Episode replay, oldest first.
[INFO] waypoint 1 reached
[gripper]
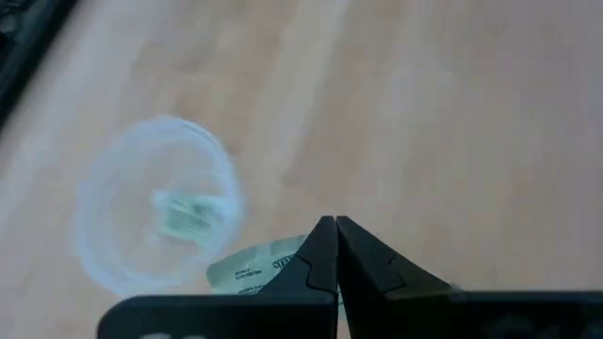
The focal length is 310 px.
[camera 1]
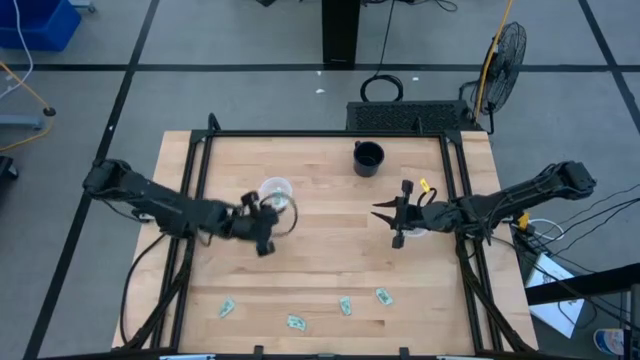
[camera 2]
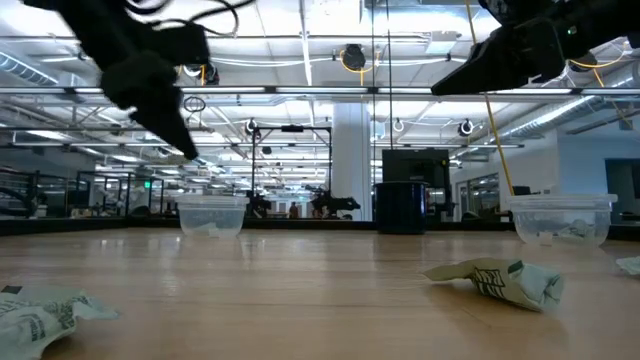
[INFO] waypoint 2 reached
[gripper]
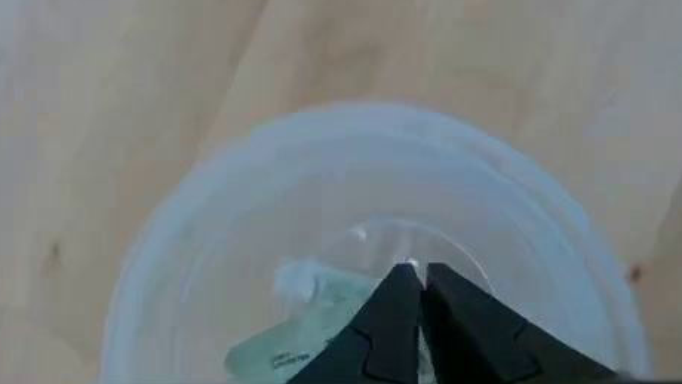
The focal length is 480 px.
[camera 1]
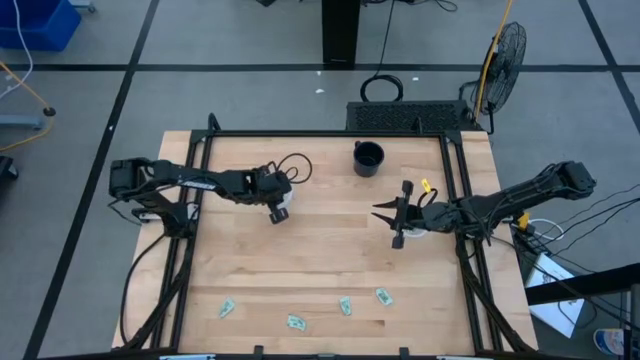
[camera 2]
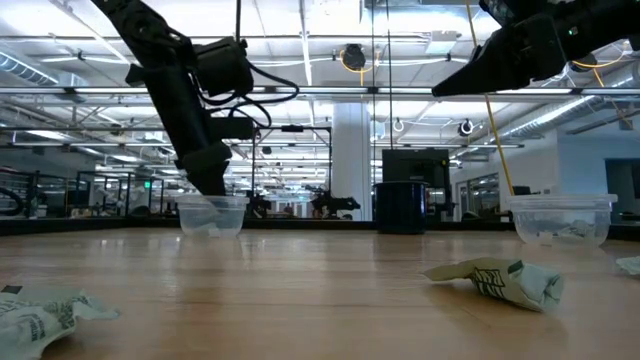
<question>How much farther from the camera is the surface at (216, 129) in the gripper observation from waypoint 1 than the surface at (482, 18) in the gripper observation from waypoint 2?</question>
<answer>10.1 centimetres</answer>
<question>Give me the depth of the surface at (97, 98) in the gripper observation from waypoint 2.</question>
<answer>17.7 centimetres</answer>
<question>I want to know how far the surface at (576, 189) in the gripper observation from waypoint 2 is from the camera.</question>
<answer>13.2 centimetres</answer>
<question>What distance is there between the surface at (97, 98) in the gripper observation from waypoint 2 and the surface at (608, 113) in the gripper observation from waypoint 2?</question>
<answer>17.0 centimetres</answer>
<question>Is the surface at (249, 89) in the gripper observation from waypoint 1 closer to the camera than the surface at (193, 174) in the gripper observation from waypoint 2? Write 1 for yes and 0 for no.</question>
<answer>0</answer>
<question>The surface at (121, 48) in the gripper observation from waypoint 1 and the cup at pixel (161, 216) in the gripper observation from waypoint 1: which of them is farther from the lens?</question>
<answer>the surface at (121, 48) in the gripper observation from waypoint 1</answer>
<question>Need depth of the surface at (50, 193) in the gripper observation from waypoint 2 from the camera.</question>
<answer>17.6 centimetres</answer>
